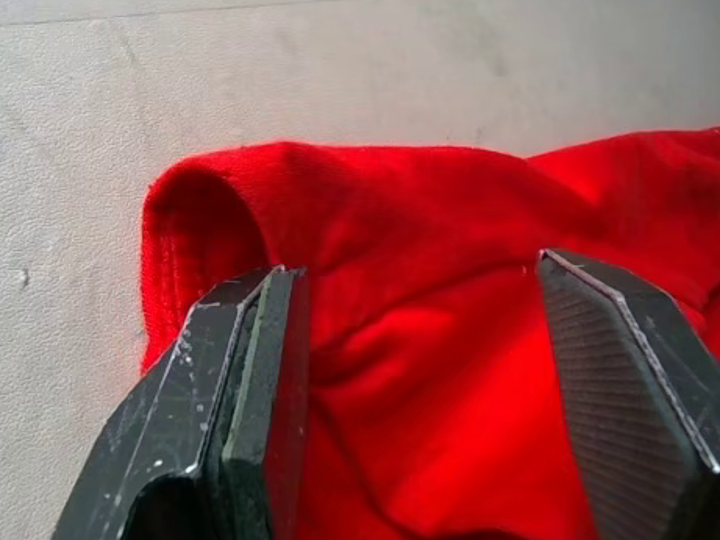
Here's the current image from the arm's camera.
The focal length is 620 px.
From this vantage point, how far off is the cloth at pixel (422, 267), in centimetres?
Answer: The depth is 12.4 cm.
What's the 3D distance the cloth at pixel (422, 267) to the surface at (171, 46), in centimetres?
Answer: Somewhere around 7.4 cm.
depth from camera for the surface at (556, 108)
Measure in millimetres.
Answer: 229 mm or so.
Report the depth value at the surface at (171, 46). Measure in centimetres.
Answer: Looks like 13.4 cm.
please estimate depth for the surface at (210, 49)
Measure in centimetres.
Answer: Approximately 13.9 cm.
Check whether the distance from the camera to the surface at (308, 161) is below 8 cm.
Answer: No
